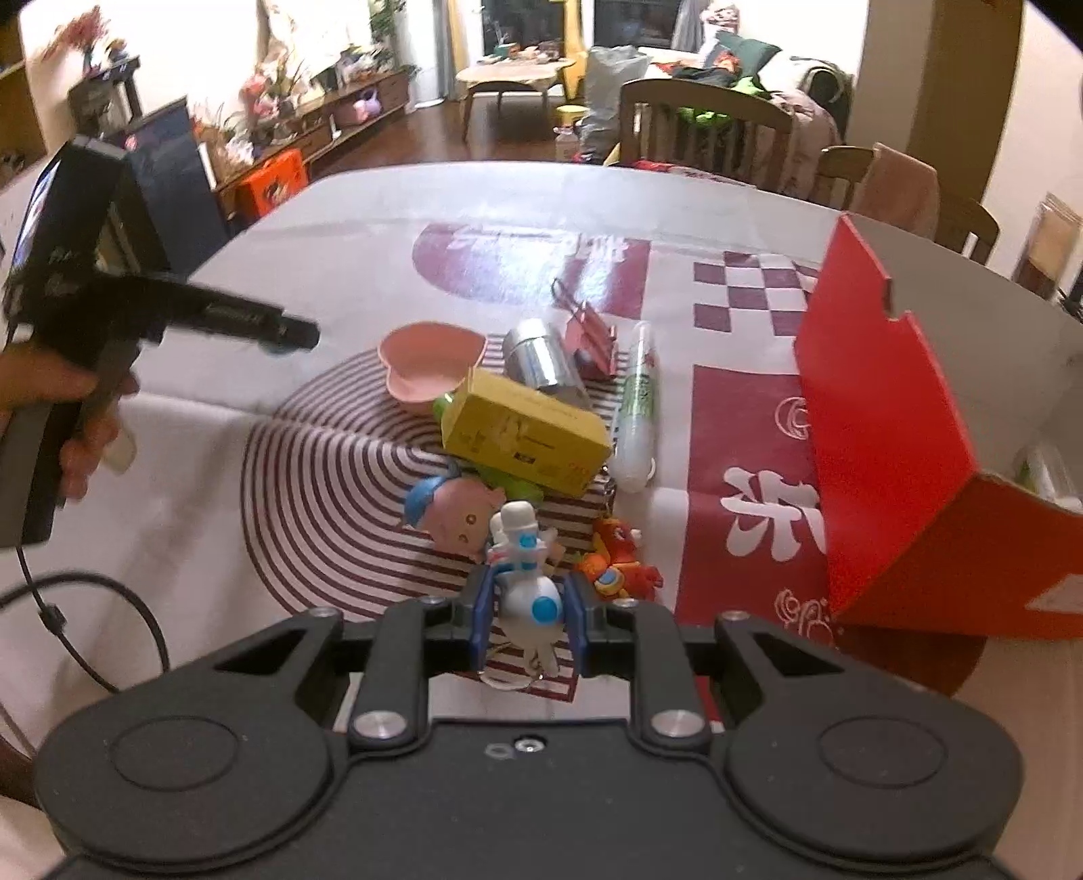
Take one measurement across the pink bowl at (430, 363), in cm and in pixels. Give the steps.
Actual size ~ 6.2 cm
Opposite edges: (386, 385), (469, 329)
Apparent size = sqrt((469 - 386)**2 + (385 - 329)**2) = 100 px
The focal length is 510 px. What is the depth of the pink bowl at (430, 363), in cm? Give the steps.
Depth = focal length * actual size / apparent size = 510 * 6.2 / 100 = 31.6 cm
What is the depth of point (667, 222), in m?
0.445
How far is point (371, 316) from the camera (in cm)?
35.7
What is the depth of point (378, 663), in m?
0.071
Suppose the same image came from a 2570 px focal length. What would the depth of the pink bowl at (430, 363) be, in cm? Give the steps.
Depth = focal length * actual size / apparent size = 2570 * 6.2 / 100 = 159.3 cm
